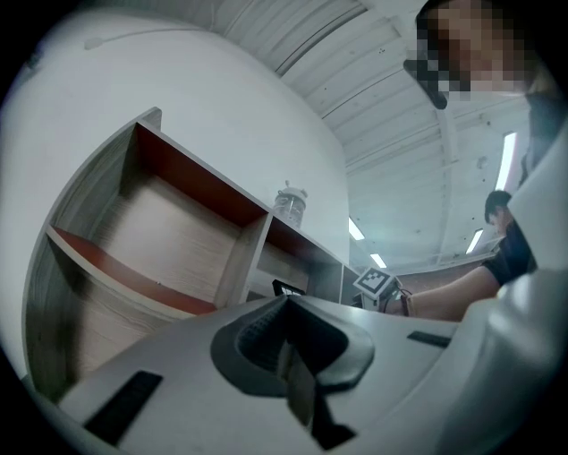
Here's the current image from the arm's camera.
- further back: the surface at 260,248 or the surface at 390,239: The surface at 390,239
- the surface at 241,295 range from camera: 18.9 centimetres
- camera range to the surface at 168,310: 12.2 centimetres
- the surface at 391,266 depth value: 401.8 centimetres
